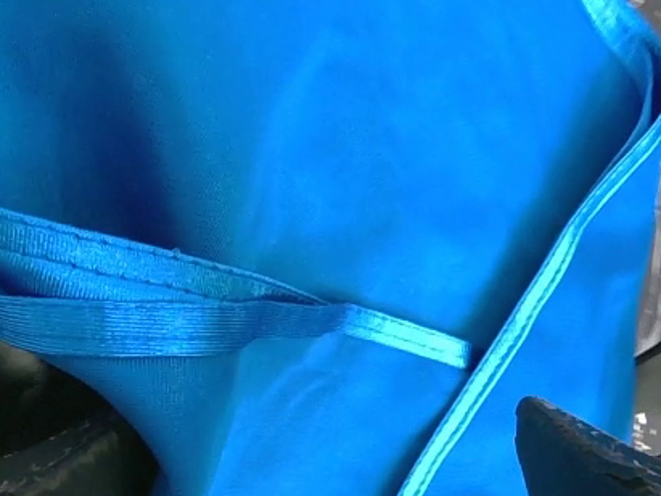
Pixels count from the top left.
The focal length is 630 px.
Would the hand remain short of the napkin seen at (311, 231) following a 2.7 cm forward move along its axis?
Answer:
Yep.
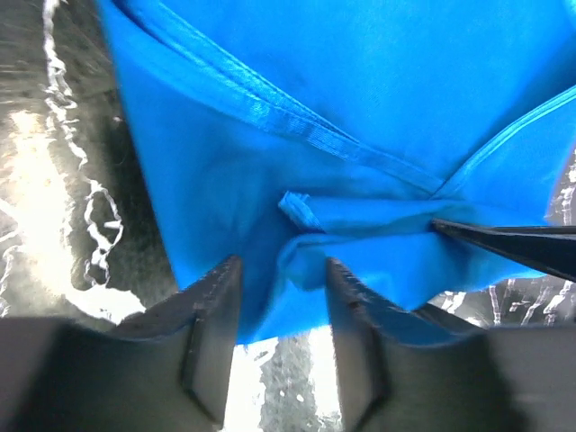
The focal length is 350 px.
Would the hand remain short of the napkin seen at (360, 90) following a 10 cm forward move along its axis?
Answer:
Nope.
